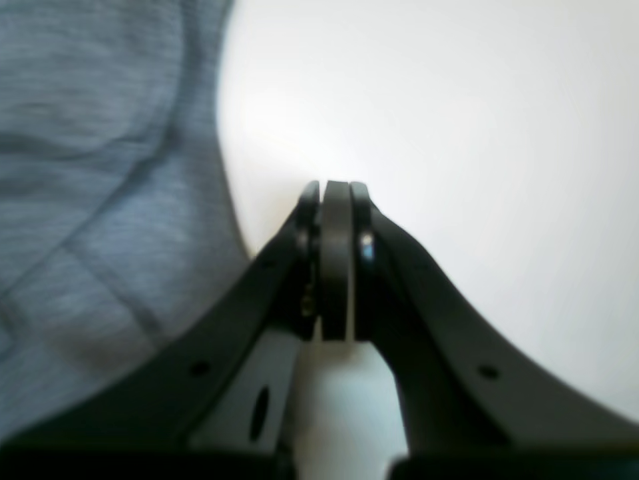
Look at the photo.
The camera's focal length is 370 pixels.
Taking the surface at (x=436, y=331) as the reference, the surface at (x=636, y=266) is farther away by 13.0 centimetres.
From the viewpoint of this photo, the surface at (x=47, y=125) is 15.6 centimetres away.
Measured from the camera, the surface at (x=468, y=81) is 17.9 centimetres away.
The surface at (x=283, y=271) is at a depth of 8.3 centimetres.
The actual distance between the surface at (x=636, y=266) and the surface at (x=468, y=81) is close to 14.2 centimetres.
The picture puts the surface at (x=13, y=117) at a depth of 15.5 centimetres.
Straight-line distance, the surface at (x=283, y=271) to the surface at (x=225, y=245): 9.1 centimetres.
